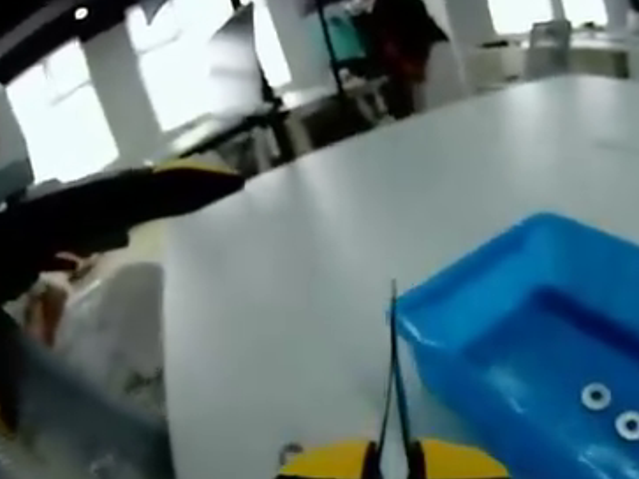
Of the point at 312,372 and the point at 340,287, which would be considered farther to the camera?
the point at 340,287

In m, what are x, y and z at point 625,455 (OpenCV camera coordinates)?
(0.127, 0.094, 0.099)

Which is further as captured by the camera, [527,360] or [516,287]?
[516,287]

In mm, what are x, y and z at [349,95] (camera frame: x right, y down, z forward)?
(145, -811, 1999)

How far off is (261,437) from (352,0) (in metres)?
2.02

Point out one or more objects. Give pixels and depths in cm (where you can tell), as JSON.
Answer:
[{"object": "container", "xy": [597, 370], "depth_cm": 14.3}, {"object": "thin grey metal tweezers", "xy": [393, 370]}]

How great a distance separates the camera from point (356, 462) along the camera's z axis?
3.24 inches

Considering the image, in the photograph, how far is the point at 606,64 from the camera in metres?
2.01

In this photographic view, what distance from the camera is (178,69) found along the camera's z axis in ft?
10.92

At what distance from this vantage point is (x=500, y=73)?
3.26 metres

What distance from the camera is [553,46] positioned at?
4.565ft

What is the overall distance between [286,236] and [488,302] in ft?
0.88

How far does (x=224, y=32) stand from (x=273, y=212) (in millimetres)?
563

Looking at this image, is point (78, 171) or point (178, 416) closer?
point (178, 416)

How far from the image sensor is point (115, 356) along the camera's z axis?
774mm

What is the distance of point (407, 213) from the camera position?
14.79 inches

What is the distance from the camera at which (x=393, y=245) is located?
0.33 metres

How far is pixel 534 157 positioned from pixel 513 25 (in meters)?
4.49
